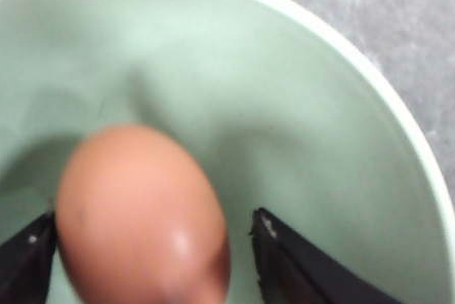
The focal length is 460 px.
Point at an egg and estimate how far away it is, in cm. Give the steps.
Location: (141, 236)
Opposite edges: (59, 251), (226, 227)
Size in the image = sqrt((226 - 59)^2 + (251 - 227)^2) = 169 px
Physical size ≈ 4.0 cm
Depth = focal length * physical size / size in the image = 460 * 4.0 / 169 = 10.9 cm
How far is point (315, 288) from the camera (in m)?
0.088
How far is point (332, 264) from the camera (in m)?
0.096
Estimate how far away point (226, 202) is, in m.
0.152
